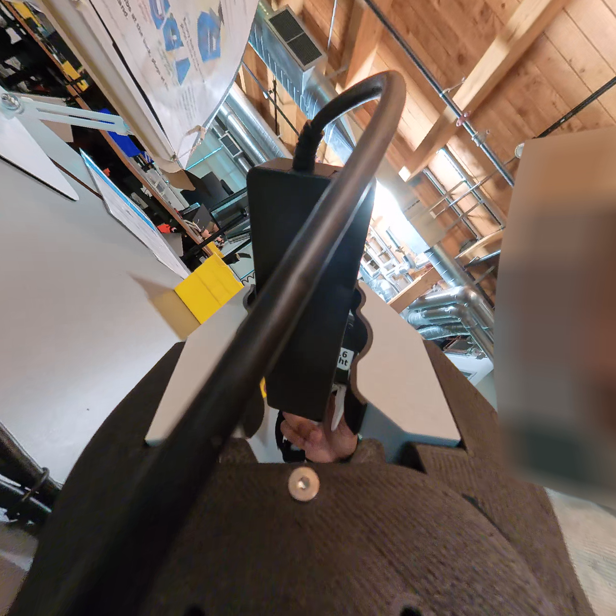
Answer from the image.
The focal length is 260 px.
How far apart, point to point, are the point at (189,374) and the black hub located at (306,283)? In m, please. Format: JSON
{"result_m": 0.050}
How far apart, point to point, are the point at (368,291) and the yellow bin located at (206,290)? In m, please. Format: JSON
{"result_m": 0.419}
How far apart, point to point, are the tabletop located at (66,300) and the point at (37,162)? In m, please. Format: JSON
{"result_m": 0.251}
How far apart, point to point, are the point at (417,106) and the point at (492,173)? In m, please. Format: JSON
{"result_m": 1.093}
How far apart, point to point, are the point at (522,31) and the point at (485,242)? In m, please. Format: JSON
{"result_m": 1.706}
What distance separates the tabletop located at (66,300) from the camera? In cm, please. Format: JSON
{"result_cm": 19.3}
